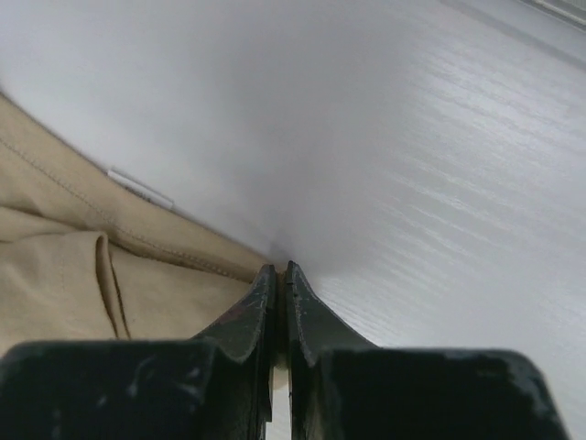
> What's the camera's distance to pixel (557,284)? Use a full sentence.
From the viewpoint of this photo, pixel (557,284) is 13.1 centimeters away.
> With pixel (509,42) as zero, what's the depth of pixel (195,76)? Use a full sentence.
Pixel (195,76) is farther from the camera than pixel (509,42) by 2.2 centimeters.
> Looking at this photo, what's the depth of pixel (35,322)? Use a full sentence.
Measured from the camera, pixel (35,322) is 17.0 centimeters away.
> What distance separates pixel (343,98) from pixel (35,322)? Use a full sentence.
The 3D distance between pixel (343,98) and pixel (35,322) comes to 17.4 centimeters.
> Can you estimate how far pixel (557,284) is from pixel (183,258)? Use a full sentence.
Pixel (557,284) lies at a distance from pixel (183,258) of about 14.7 centimeters.
